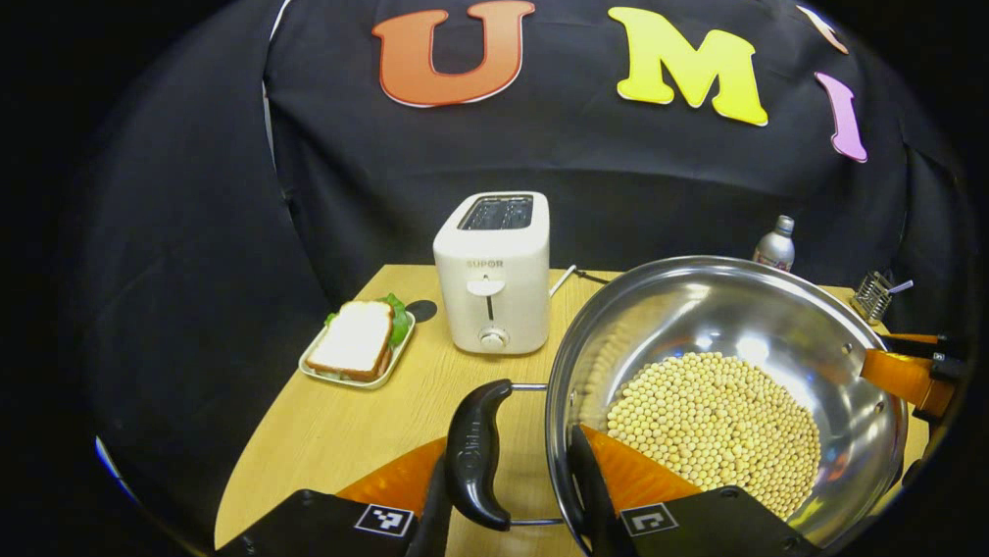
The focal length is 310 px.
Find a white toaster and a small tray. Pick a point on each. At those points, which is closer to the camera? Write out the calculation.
White toaster: at (491, 244), depth: about 28.3 cm
Small tray: at (395, 352), depth: about 34.4 cm
Comparison: 28.3 < 34.4
Answer: white toaster
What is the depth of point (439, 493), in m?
0.088
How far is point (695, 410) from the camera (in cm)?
17.2
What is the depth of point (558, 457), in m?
0.107
